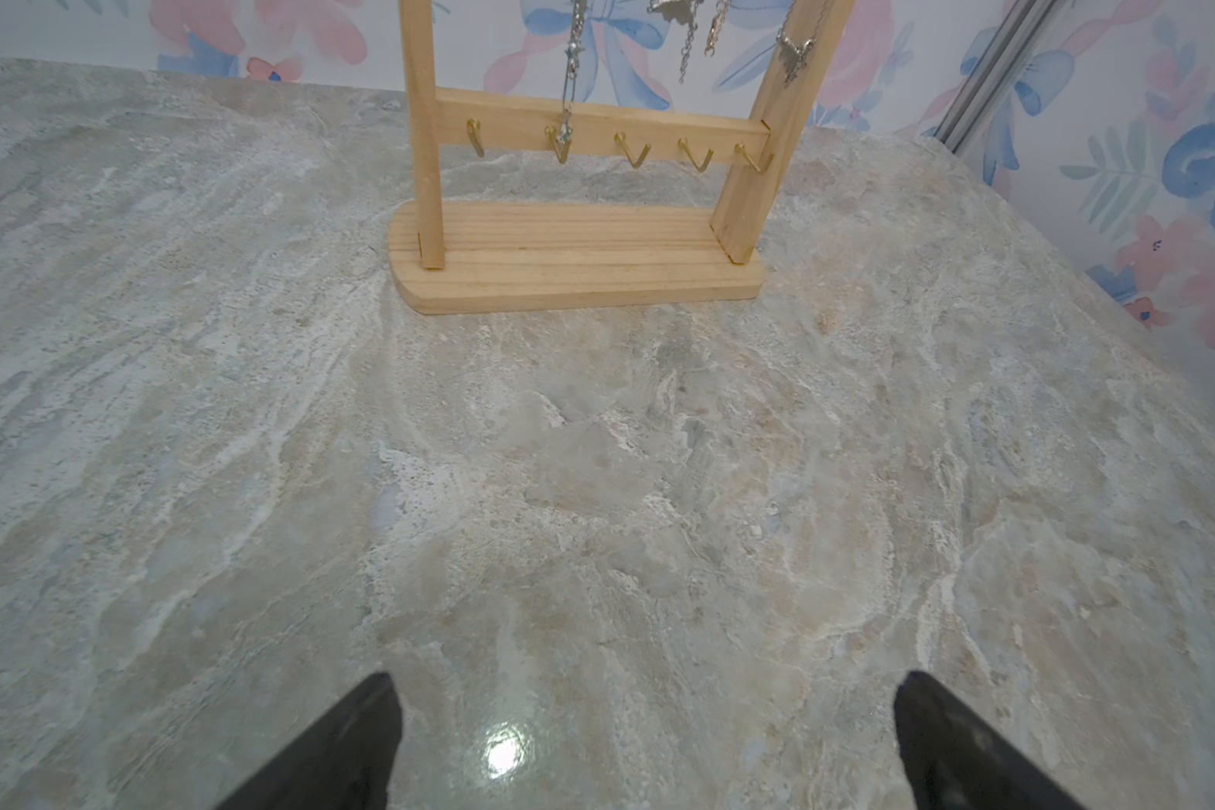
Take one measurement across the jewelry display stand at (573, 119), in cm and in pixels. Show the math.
Actual span ≈ 22.1 cm
Edge pixels: (410, 119), (807, 119)
Span in the image = 807 - 410 = 397 px
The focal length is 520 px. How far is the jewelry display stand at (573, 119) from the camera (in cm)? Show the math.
Distance = focal length × actual span / span in the image = 520 × 22.1 / 397 = 28.9 cm
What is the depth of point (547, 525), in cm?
24.0
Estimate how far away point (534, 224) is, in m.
0.347
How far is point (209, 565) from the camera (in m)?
0.198
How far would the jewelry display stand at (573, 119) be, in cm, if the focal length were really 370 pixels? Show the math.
Distance = focal length × actual span / span in the image = 370 × 22.1 / 397 = 20.6 cm
